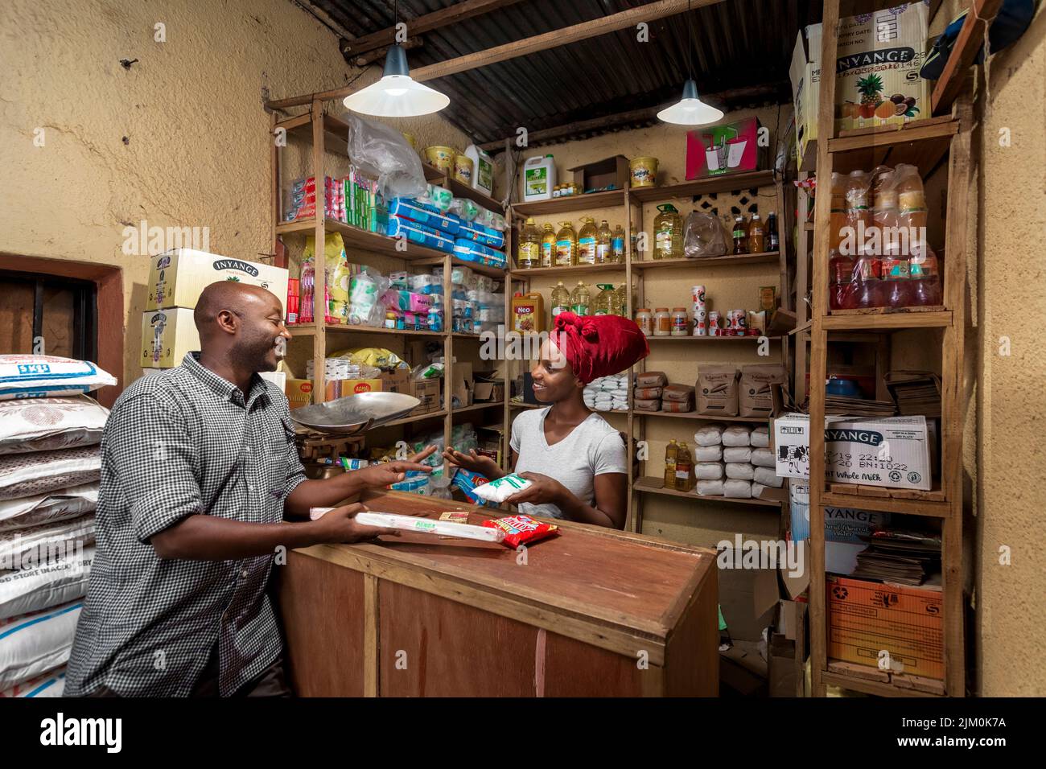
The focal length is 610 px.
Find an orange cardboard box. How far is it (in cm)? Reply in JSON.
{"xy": [886, 625], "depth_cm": 180.3}
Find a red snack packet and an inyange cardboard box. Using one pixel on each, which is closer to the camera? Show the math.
Red snack packet: at (521, 529), depth ≈ 146.2 cm
Inyange cardboard box: at (858, 451), depth ≈ 183.7 cm
Depths: 146.2 < 183.7
Answer: red snack packet
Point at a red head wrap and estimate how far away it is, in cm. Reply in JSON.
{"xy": [599, 343], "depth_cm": 223.7}
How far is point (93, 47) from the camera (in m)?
2.243
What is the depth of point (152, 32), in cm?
245.4
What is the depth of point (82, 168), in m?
2.219
